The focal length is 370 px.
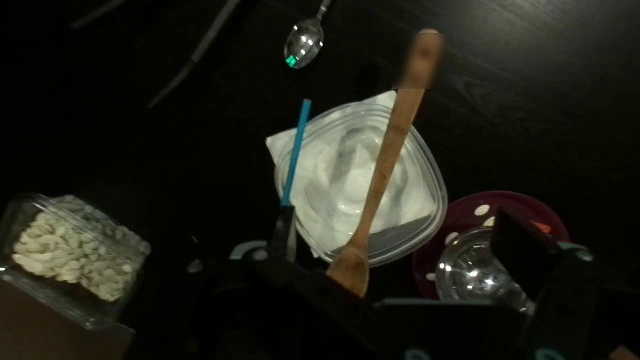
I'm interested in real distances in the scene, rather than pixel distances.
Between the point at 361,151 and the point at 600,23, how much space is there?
0.28 metres

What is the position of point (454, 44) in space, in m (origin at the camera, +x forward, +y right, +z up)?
(0.397, 0.143, 0.148)

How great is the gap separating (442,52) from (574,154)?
191 millimetres

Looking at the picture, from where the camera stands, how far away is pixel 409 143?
0.43 metres

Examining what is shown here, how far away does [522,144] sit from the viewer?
1.379 ft

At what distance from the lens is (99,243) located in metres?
0.51

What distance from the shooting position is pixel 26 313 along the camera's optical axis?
507 mm

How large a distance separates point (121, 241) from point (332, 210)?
0.987ft

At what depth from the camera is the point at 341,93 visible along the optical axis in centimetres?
42.9

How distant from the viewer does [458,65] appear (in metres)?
0.40

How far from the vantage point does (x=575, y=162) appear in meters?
0.42

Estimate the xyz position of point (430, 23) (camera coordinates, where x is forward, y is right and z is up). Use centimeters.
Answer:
(39.4, 11.6, 16.9)

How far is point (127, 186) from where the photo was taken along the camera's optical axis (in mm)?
503

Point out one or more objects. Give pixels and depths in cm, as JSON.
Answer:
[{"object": "spoon", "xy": [385, 164], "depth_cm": 34.4}, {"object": "bowl", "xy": [440, 219], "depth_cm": 37.4}]

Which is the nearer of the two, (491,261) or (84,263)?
(491,261)

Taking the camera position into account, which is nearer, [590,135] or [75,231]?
[590,135]

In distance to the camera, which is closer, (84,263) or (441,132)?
(441,132)

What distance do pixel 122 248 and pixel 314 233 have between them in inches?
10.79
